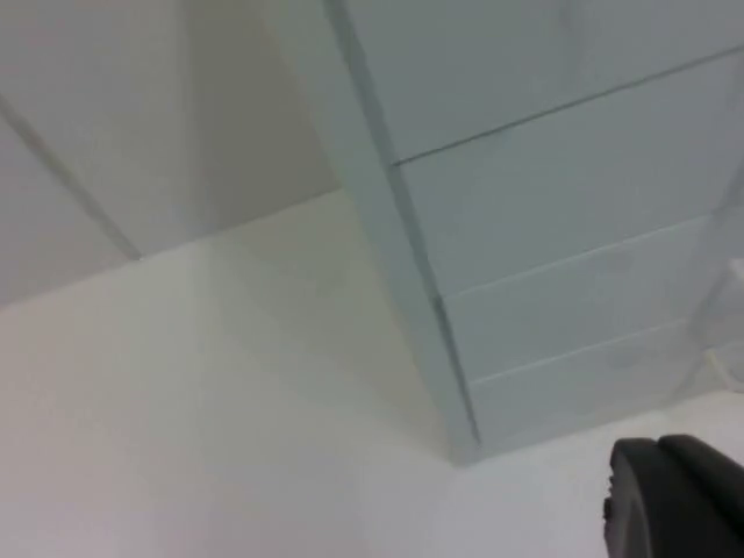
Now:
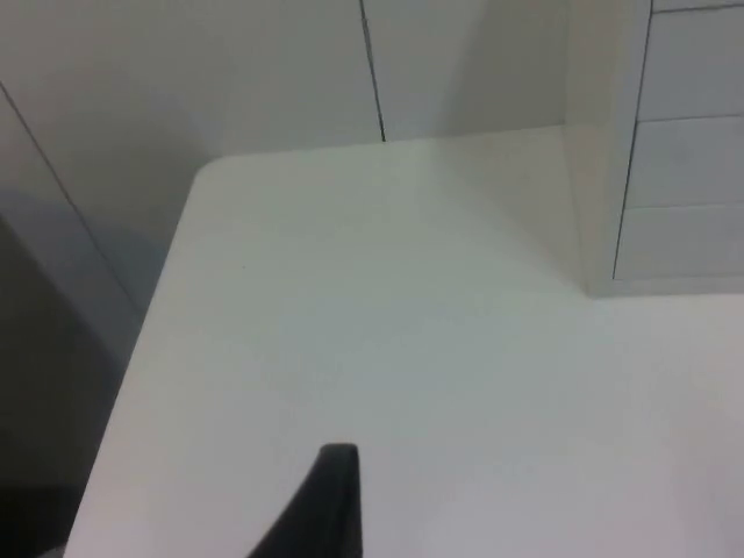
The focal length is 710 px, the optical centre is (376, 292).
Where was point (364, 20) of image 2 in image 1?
[34, 130]
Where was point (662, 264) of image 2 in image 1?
[537, 418]
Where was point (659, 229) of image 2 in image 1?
[521, 391]
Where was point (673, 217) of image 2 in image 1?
[535, 376]
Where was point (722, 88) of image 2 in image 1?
[557, 232]
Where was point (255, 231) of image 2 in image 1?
out of view
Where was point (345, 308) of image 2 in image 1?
out of view
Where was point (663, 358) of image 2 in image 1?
out of view
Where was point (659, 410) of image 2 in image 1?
out of view
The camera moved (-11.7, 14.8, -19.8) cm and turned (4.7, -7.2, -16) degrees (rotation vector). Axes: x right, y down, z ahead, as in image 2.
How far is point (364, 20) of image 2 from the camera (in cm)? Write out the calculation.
Match in image 1: (34, 130)
Lens distortion: small
With the camera's turn undone = (34, 130) rotated by (-4.7, 7.2, 16) degrees = (188, 126)
Shift in x = 188 - 364 = -176 px
Pixels from centre = 188 - 376 = -188 px
Depth = (focal length * move right - pixels from centre * move ahead) / shift = (710 * (-11.7) - (-188) * (-19.8)) / (-176) = (-8307 - 3722.4) / (-176) = -12029.4 / (-176) = 68.3 cm
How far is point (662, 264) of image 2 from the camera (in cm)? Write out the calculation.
Match in image 1: (537, 418)
Lens distortion: small
With the camera's turn undone = (537, 418) rotated by (-4.7, 7.2, 16) degrees = (585, 539)
Shift in y = 539 - 264 = 275 px
Pixels from centre = 539 - 292 = 247 px
Depth = (focal length * move down - pixels from centre * move ahead) / shift = (710 * 14.8 - 247 * (-19.8)) / 275 = (10508 - (-4890.6)) / 275 = 15398.6 / 275 = 56.0 cm
